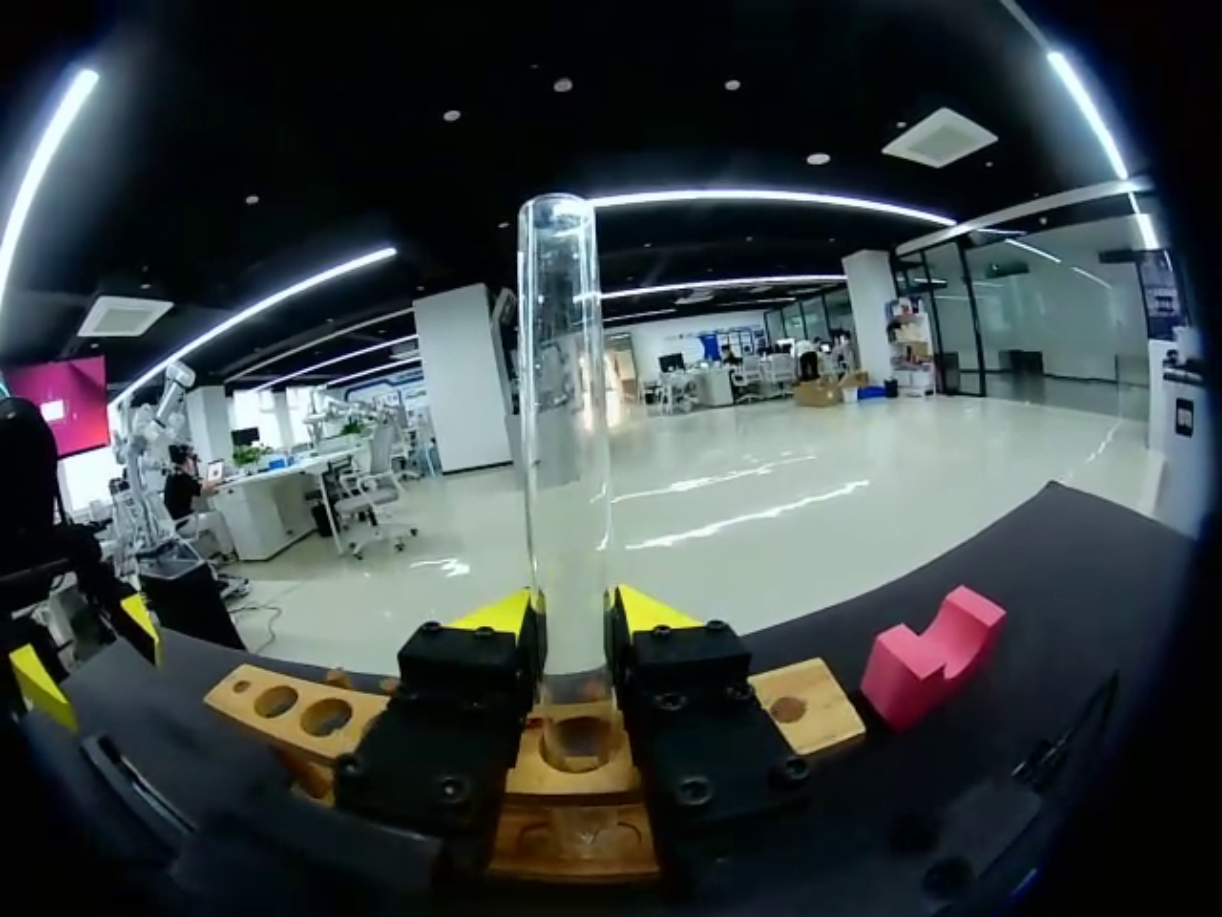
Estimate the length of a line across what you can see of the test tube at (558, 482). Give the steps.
Real size ≈ 2.1 cm
Edges: (525, 484), (607, 481)
Size in pixels = √((607 - 525)² + (484 - 481)²) = 82 px
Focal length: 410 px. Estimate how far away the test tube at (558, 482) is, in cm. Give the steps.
Distance = focal length · real size / size in pixels = 410 · 2.1 / 82 = 10.5 cm
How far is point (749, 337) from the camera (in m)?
5.412
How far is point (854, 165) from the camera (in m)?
2.501
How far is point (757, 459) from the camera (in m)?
3.402
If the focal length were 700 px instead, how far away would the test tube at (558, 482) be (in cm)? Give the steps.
Distance = focal length · real size / size in pixels = 700 · 2.1 / 82 = 17.9 cm
